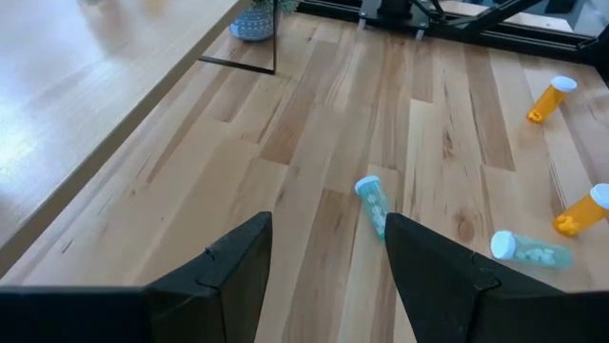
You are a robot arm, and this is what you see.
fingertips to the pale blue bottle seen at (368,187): 21.6 centimeters
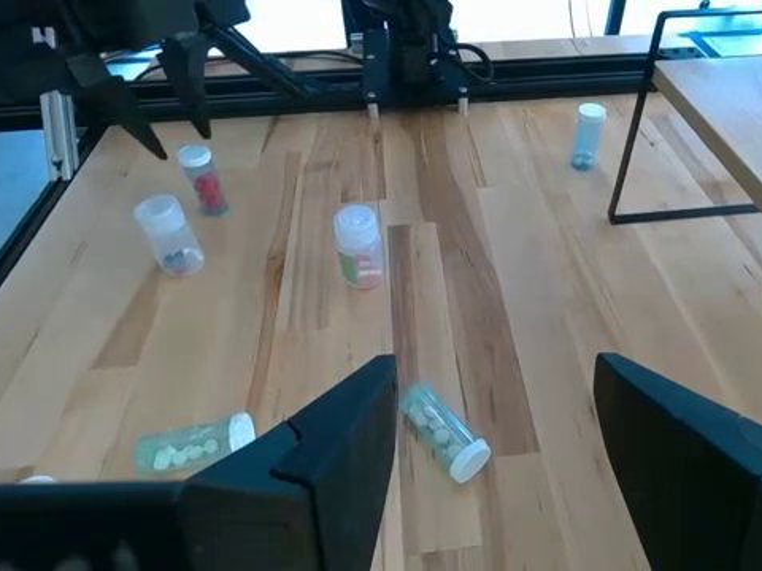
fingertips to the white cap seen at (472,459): 20.3 centimeters
